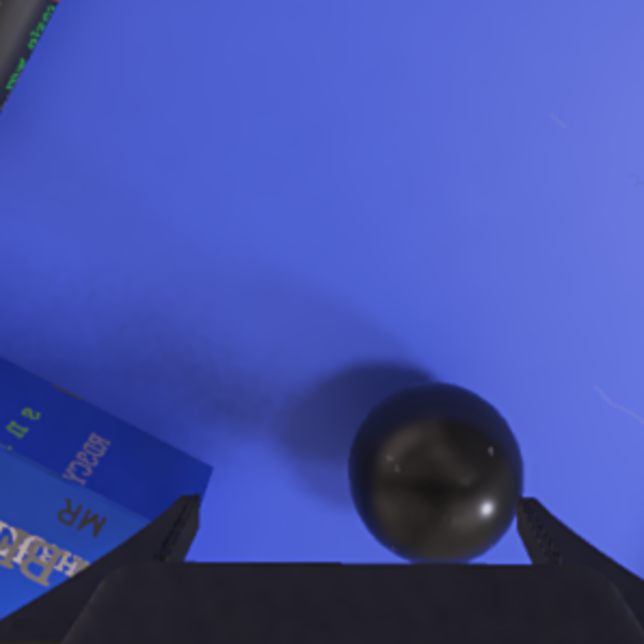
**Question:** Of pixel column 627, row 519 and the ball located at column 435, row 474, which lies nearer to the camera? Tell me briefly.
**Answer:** Going with the ball located at column 435, row 474.

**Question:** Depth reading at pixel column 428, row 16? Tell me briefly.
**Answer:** 18 cm, roughly.

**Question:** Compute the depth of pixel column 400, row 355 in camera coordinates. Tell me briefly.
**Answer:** Depth: 21 cm.

